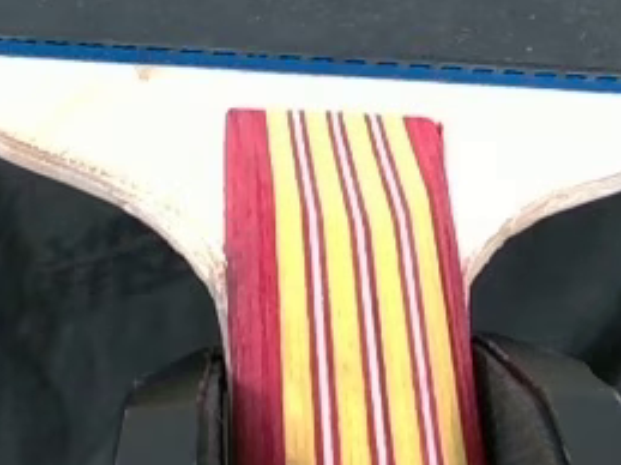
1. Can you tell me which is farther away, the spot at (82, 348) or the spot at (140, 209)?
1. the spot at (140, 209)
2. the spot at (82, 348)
2
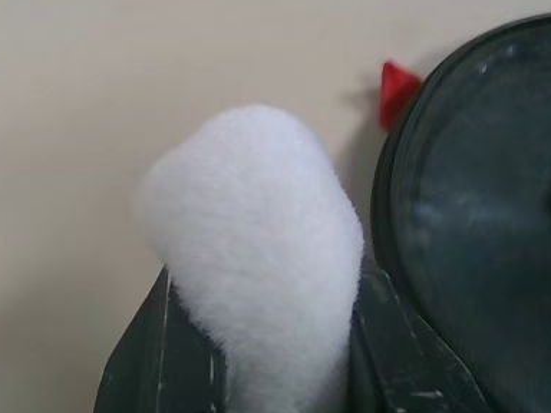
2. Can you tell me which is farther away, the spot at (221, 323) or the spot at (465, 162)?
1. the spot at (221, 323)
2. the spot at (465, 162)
2
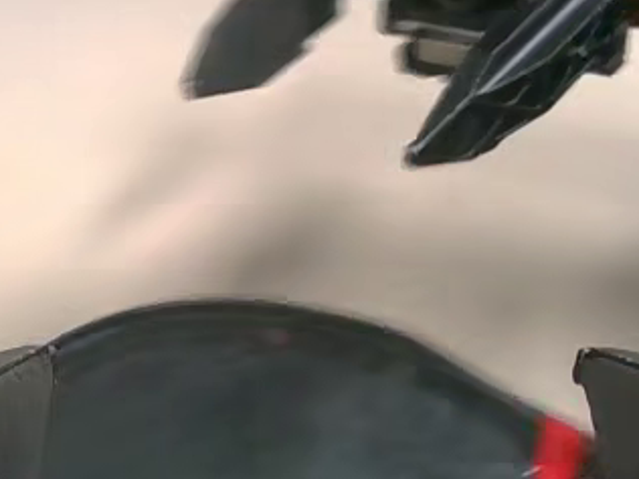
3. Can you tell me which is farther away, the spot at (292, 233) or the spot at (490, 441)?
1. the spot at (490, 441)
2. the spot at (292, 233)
2
